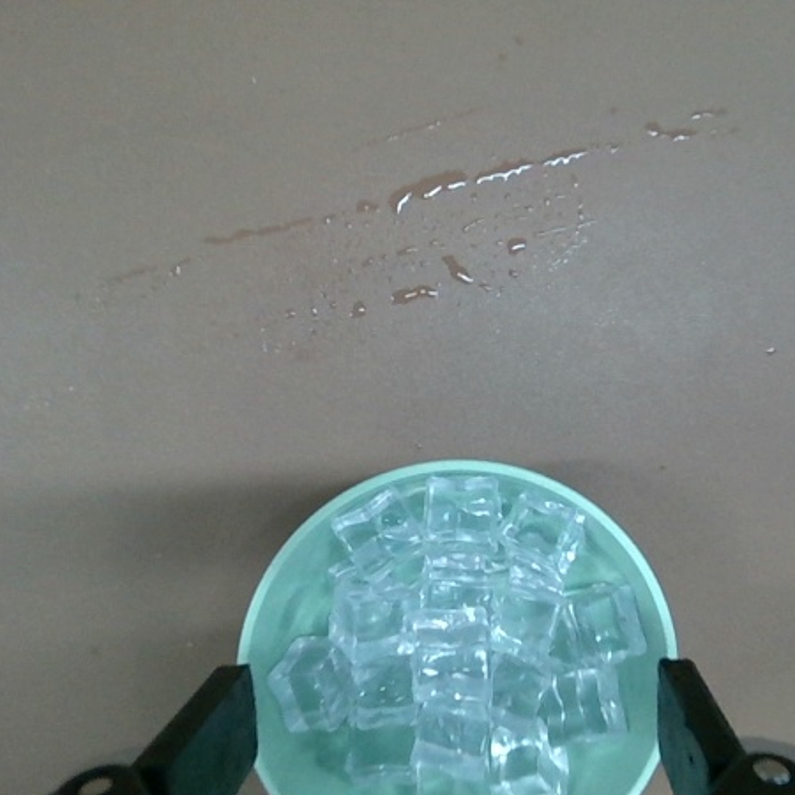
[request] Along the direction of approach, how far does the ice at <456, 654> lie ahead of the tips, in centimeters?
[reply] approx. 5.4 centimeters
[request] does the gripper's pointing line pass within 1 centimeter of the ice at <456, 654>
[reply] no
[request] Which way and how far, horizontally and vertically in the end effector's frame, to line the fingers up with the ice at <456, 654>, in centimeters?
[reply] 0.3 centimeters to the left, 2.0 centimeters down
